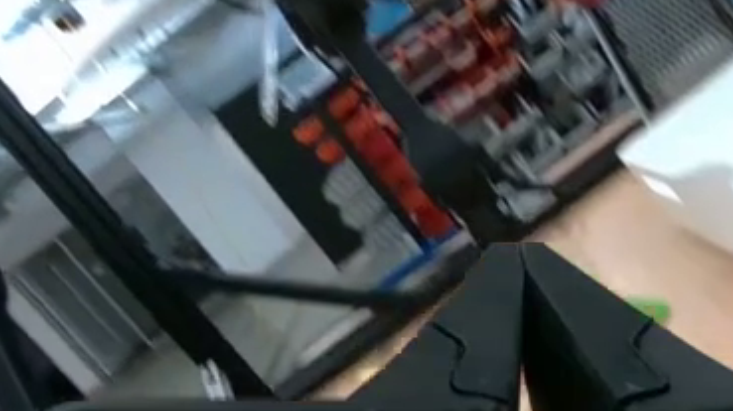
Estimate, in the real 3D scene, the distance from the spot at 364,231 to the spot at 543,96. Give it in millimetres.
1074mm
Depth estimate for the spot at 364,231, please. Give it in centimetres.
300.0cm
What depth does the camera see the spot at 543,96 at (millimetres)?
2346mm
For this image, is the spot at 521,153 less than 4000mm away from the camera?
yes
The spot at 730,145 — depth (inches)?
19.7in
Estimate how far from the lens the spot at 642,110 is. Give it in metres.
0.637m
